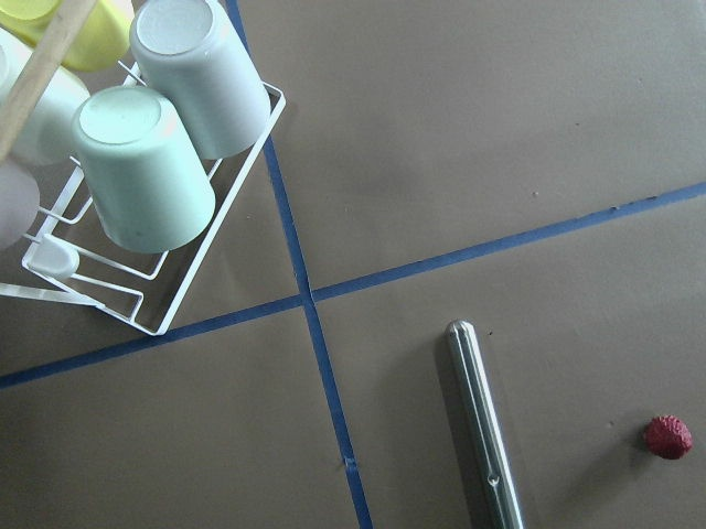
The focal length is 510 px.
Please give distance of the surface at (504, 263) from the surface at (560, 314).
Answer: 6.0 cm
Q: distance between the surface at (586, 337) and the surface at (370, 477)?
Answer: 20.4 cm
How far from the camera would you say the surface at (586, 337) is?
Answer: 40.9 cm
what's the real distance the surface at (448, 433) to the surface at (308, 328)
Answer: 13.8 cm
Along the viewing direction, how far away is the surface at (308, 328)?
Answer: 41.7 cm
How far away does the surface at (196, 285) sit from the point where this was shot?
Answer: 42.4 cm
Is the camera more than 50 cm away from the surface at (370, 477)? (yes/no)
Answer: No
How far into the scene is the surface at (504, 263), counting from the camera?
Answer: 42.0 cm
